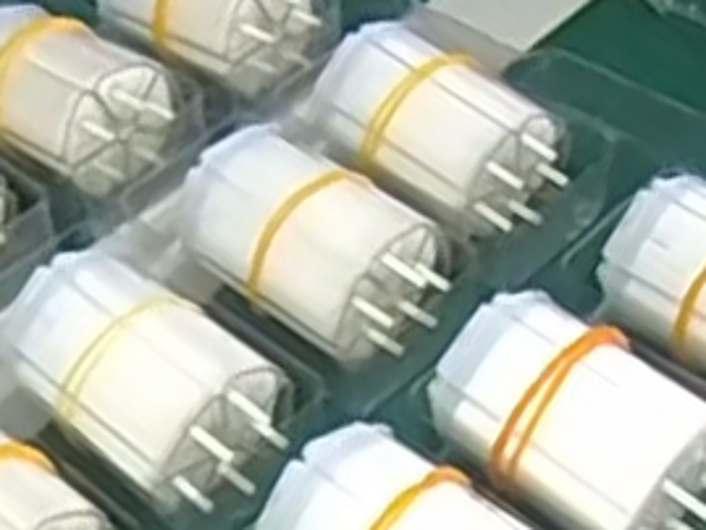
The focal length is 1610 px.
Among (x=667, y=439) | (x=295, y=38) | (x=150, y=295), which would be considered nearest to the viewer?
(x=667, y=439)

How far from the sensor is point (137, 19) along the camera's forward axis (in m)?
0.46

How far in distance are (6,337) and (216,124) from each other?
90mm

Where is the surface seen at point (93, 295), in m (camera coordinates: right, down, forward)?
(-0.058, 0.007, 0.360)

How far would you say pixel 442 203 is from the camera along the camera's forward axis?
1.282 feet

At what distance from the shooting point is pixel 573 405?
33.0cm

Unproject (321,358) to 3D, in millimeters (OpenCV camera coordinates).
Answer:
(-7, 22, 376)

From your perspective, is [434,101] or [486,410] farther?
[434,101]

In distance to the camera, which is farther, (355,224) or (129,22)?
(129,22)

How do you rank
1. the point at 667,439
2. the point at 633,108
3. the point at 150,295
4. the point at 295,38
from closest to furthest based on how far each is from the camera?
the point at 667,439
the point at 150,295
the point at 633,108
the point at 295,38

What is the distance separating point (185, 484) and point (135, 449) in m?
0.01

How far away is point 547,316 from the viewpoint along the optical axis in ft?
1.13

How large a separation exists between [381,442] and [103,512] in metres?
0.06

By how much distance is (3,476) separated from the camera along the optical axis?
1.072 feet

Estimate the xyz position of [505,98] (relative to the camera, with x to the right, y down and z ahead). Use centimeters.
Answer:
(3.8, -4.1, 39.8)

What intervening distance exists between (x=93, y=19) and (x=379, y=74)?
103 millimetres

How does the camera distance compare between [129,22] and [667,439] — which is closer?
[667,439]

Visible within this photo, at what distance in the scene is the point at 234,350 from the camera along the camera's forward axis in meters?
0.36

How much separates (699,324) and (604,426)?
0.134 ft

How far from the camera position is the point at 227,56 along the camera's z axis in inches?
17.42

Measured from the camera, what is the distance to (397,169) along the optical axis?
40.0 cm

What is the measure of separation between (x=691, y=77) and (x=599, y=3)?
0.04 m

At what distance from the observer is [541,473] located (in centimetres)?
32.9
